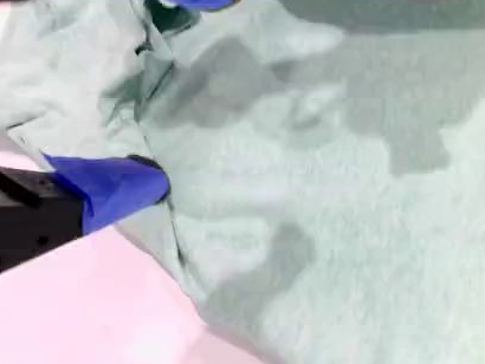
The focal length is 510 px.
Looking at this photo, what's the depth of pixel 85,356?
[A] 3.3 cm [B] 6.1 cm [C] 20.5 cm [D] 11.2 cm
[C]
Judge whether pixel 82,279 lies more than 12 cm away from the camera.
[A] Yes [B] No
[A]
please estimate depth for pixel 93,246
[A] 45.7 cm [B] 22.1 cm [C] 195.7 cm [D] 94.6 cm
[B]
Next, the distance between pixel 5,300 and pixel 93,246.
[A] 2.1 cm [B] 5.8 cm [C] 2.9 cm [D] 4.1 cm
[B]
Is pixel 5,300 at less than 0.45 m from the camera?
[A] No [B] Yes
[B]
